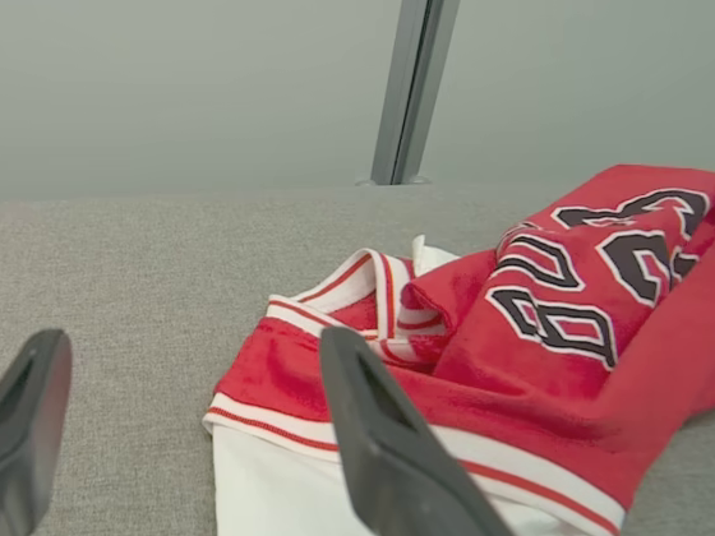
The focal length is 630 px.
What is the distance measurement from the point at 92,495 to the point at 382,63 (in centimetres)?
63.8

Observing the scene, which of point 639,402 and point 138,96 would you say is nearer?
point 639,402

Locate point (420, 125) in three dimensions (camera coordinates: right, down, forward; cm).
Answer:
(7.4, -17.5, 82.2)

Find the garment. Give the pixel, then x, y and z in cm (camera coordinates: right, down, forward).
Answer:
(582, 324), at (9.1, 2.4, 28.4)

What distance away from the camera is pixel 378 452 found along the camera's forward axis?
0.261ft

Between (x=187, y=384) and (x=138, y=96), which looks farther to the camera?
(x=138, y=96)

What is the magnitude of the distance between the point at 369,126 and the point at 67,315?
1.805 ft

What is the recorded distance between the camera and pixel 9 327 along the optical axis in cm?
28.5

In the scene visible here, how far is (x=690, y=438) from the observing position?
0.294 m

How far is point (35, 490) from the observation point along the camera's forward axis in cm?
7.3

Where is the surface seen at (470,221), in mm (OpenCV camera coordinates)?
(73, -31, 454)

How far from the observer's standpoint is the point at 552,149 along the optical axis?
89.5cm

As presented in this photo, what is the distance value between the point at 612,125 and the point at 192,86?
0.541m

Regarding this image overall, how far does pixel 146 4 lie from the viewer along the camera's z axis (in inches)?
25.02

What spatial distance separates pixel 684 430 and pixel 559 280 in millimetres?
82

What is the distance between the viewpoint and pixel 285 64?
717mm

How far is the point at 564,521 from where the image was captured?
221 mm

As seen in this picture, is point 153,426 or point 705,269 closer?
point 153,426
